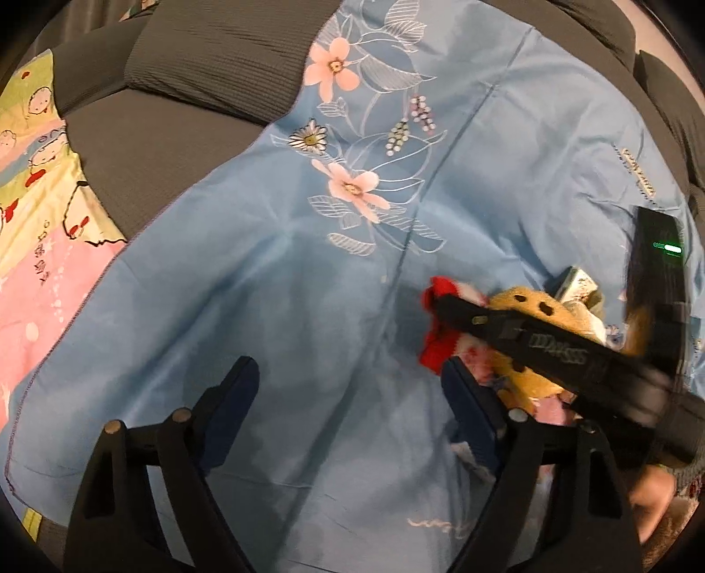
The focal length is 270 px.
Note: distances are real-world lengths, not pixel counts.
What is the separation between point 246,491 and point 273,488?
0.016 metres

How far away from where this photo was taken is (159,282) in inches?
5.90

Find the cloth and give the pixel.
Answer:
(437,348)

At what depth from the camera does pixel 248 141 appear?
291 millimetres

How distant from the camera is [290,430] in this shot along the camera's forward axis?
139mm

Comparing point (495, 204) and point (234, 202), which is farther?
point (495, 204)

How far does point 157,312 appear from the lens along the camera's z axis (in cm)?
14.1

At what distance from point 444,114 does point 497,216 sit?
150mm

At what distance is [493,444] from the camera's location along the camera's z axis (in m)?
0.065

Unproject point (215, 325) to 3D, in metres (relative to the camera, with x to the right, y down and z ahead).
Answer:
(-0.093, 0.025, 0.165)

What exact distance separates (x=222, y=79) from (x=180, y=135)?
115mm

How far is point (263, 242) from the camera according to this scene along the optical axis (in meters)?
0.221

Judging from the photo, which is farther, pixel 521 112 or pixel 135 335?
pixel 521 112

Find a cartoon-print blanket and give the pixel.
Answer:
(35, 199)

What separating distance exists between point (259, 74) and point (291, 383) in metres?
0.379

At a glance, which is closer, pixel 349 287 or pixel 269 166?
pixel 349 287

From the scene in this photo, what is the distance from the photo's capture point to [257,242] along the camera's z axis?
0.216 m

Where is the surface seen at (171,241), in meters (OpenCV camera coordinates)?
(-0.137, -0.036, 0.169)

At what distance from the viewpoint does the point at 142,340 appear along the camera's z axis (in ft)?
0.416
